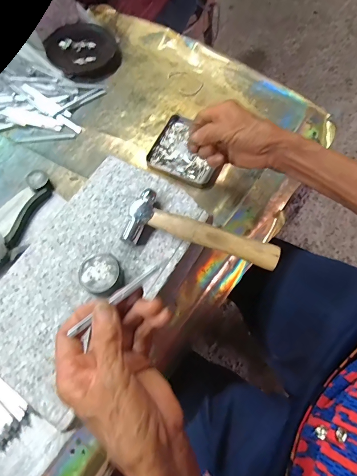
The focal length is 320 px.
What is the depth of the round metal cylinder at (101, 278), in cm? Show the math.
Edges: (78, 275), (124, 275)
Physical size ~ 4.3 cm
Size in pixels = 124 - 78 = 46 px
Distance = focal length * physical size / size in pixels = 320 * 4.3 / 46 = 29.9 cm
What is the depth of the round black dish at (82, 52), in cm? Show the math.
Edges: (45, 51), (121, 51)
Physical size ~ 13.2 cm
Size in pixels = 121 - 45 = 76 px
Distance = focal length * physical size / size in pixels = 320 * 13.2 / 76 = 55.6 cm
